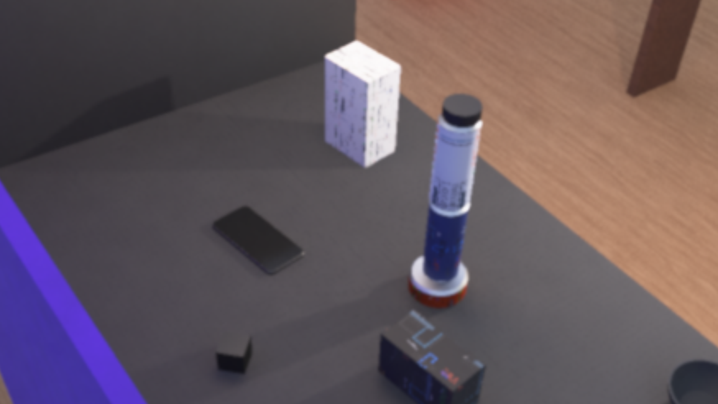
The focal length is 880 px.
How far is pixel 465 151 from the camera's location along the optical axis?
42.59 inches

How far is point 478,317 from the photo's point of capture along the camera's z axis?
1234 millimetres

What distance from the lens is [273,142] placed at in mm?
1533

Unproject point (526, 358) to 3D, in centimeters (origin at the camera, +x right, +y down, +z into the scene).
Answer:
(23.0, 21.5, 117.8)

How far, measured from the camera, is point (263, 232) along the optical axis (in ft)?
4.415

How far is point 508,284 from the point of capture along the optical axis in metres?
1.285

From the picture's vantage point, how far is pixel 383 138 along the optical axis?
1.482 m

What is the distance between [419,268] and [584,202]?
1.365 meters

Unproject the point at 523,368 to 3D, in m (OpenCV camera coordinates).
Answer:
(0.223, 0.226, 1.165)

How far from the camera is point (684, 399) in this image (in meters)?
1.125

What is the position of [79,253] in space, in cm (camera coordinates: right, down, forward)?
(-40.9, 7.8, 131.2)

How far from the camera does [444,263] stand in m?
1.206

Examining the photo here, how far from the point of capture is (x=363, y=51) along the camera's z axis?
1.443 metres
